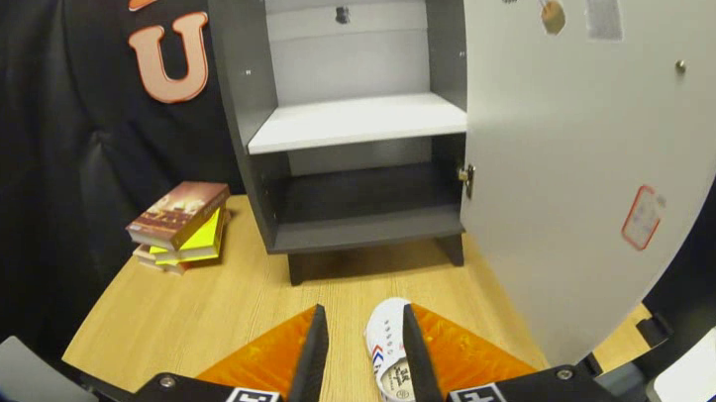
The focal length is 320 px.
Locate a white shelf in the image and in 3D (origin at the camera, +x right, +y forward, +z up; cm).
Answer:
(358, 121), at (0.0, 50.0, 14.4)

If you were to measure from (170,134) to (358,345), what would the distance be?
84.5 centimetres

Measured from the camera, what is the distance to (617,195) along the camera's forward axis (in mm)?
186

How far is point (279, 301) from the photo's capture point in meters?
0.56

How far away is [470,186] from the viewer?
46.8cm

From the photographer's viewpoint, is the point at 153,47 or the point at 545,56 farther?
the point at 153,47

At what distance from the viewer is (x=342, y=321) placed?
0.51 m

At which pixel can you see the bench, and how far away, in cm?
[169,311], 52.8 cm

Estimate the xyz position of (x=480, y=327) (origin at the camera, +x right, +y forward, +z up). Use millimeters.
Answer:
(195, 463, -239)

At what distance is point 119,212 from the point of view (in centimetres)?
88.8

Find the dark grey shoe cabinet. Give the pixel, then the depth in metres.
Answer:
(338, 63), 0.626 metres

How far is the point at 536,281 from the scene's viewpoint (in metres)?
0.32

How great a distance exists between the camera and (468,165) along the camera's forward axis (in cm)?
46.5

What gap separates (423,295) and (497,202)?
9.95 inches

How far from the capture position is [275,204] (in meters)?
0.57

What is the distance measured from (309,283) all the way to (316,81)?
0.48 m

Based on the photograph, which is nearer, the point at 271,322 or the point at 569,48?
the point at 569,48

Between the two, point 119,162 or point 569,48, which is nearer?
point 569,48

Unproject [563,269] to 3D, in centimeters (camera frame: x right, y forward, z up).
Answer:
(19.9, 26.5, -8.2)

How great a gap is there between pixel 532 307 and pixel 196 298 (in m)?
0.58

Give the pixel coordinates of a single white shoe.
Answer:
[392, 355]
